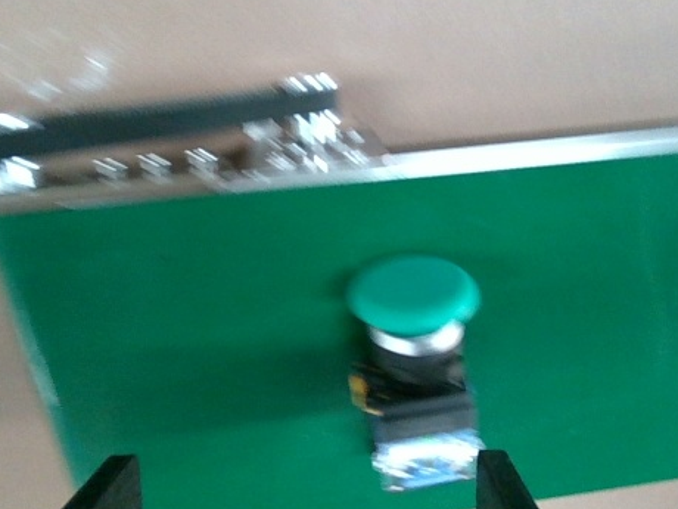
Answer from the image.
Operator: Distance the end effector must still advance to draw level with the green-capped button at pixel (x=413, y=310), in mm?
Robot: 26mm
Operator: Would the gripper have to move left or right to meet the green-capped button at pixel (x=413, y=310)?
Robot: right
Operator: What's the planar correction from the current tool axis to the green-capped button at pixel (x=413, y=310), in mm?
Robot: right by 31mm and up by 40mm
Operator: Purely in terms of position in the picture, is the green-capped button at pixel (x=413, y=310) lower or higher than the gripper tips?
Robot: higher
